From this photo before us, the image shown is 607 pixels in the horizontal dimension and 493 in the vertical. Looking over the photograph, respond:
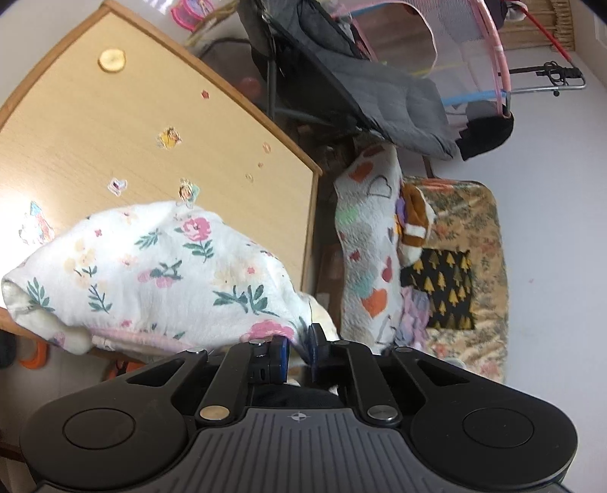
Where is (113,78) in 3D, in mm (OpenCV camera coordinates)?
(-228, -223, 236)

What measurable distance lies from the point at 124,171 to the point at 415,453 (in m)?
0.34

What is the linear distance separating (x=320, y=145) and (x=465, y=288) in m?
1.00

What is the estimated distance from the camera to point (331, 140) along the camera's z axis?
1319 millimetres

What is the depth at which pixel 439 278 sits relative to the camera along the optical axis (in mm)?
1263

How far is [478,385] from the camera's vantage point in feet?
0.21

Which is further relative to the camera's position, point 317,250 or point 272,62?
point 317,250

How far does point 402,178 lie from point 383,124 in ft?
2.22

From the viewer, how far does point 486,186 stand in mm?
1401

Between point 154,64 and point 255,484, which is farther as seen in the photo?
point 154,64

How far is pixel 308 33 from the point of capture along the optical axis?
2.740 ft

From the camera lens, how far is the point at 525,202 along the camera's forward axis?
135.7 cm

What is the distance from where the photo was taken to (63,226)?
202mm

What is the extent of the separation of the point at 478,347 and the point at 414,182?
3.170 ft

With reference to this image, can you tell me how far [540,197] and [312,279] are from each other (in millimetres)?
1523

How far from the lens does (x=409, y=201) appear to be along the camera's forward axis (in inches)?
49.34

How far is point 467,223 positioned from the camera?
1.39 meters

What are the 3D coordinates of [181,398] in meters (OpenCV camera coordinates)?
(-0.033, 0.036, 0.067)

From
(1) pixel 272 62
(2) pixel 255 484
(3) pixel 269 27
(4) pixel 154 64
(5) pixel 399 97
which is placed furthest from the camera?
(5) pixel 399 97

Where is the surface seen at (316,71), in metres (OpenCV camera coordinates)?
(0.037, -0.491, 0.620)

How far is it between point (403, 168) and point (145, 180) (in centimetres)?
159.6

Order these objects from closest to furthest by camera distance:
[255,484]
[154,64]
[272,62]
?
[255,484]
[154,64]
[272,62]

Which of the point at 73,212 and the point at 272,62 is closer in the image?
the point at 73,212
